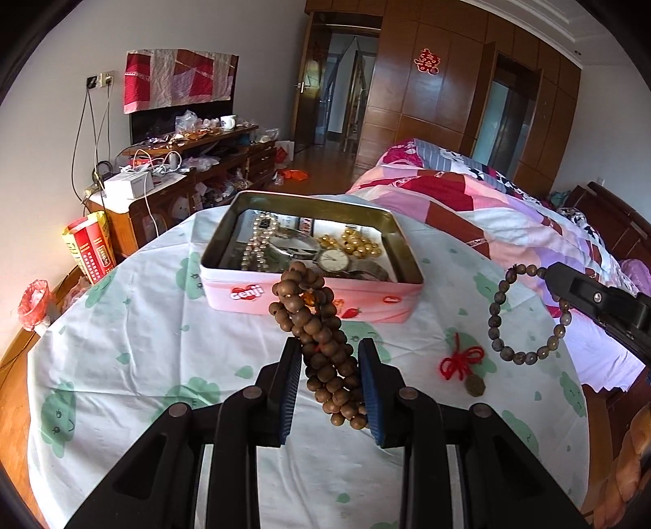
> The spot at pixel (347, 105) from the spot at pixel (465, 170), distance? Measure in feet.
10.8
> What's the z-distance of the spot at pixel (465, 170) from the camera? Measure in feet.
3.4
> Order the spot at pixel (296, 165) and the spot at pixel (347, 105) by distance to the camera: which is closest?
spot at pixel (296, 165)
